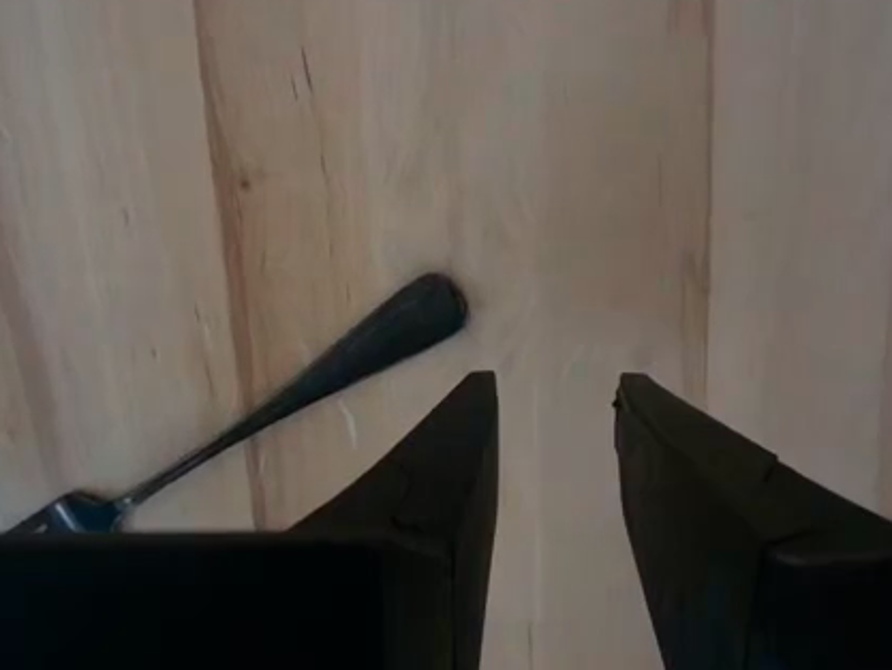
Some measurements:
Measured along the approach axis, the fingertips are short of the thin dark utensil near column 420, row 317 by 0.088 m.
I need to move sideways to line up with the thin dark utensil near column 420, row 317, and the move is 0.035 m to the left.
